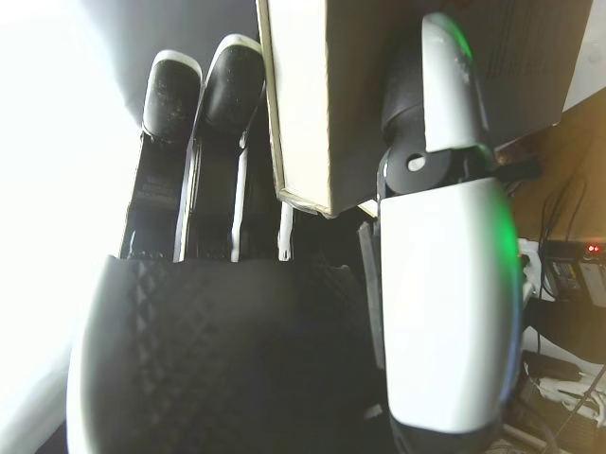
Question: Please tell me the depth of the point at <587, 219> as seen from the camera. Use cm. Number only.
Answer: 66.1

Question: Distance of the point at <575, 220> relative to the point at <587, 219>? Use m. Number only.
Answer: 0.023

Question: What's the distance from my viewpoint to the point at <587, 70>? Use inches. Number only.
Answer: 15.1

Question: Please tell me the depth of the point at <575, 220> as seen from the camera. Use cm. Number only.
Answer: 68.0

